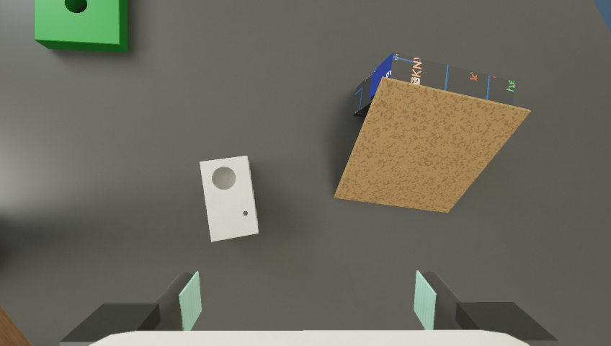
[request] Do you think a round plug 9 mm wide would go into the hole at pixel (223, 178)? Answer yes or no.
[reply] Yes
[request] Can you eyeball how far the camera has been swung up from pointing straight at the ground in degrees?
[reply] Around 11°
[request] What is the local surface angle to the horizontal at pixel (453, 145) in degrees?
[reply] Around 42°
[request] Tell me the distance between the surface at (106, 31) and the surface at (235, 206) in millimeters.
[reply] Around 202 mm
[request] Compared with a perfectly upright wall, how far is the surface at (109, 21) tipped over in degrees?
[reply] Around 90°
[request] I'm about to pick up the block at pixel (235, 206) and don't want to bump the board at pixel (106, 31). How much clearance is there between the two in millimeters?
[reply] Around 136 mm
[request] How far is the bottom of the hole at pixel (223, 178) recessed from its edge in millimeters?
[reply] Around 11 mm
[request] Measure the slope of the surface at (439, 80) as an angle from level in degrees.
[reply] Around 0°
